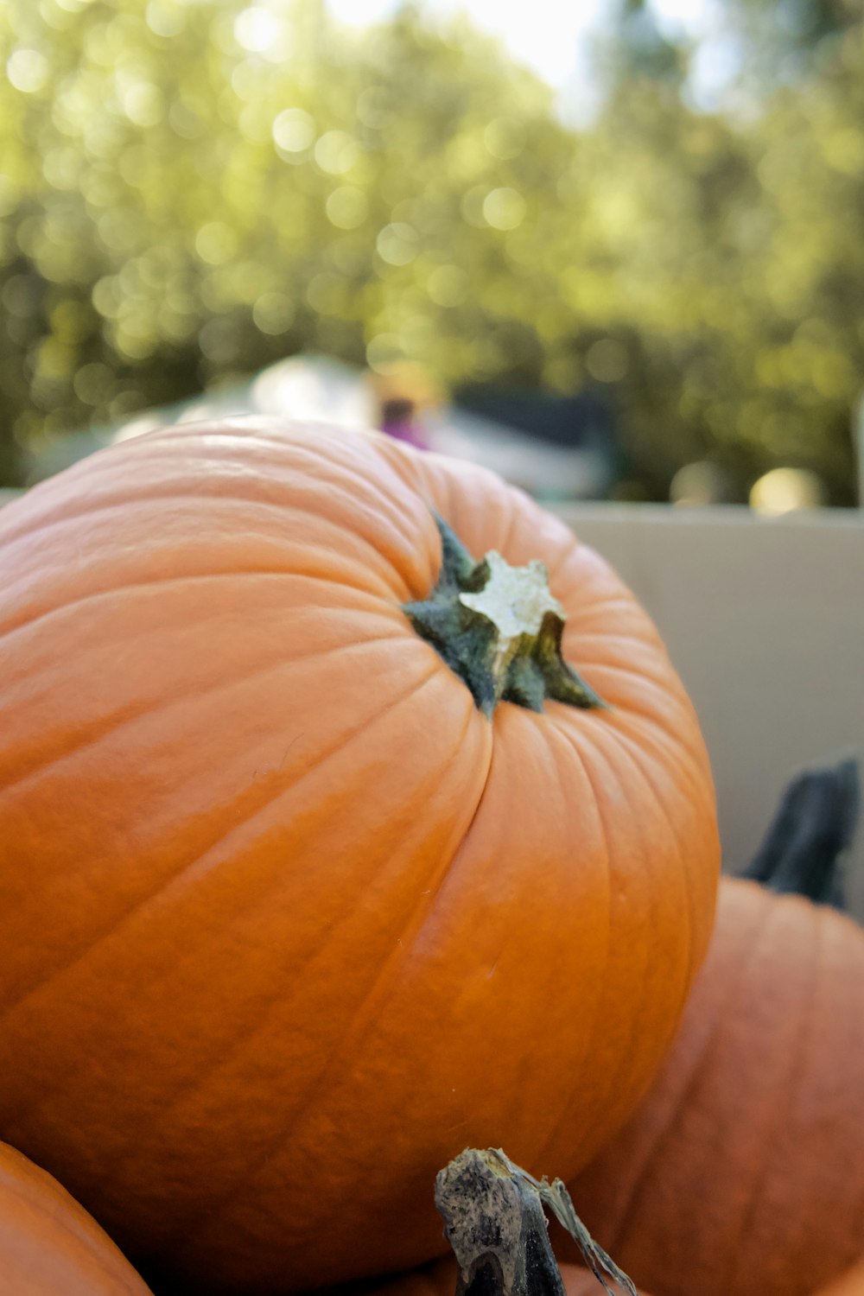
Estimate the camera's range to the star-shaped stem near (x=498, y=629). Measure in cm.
60.3
